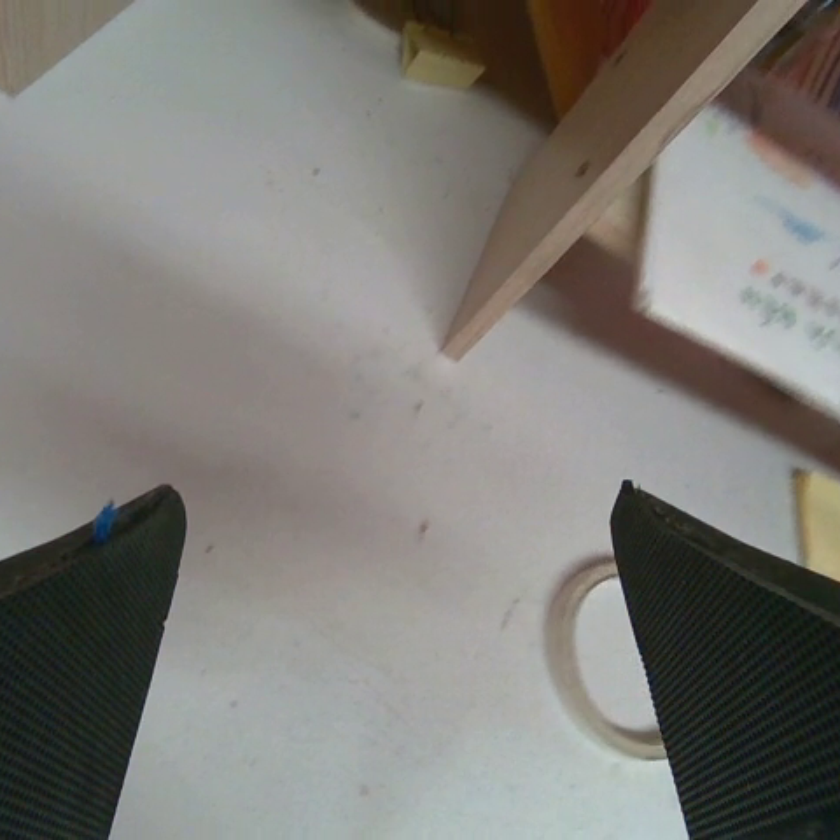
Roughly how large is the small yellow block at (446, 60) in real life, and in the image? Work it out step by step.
Physical span ≈ 5.4 cm
Endpoints: (403, 47), (482, 71)
Span in the image = √((482 - 403)² + (71 - 47)²) = 83 px
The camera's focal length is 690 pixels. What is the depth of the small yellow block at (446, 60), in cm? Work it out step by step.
Distance from the camera = focal length · physical span / span in the image = 690 · 5.4 / 83 = 44.9 cm
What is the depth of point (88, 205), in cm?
31.9
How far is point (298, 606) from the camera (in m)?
0.282
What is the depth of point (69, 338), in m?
0.289
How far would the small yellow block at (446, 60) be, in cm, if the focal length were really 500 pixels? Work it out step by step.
Distance from the camera = focal length · physical span / span in the image = 500 · 5.4 / 83 = 32.5 cm
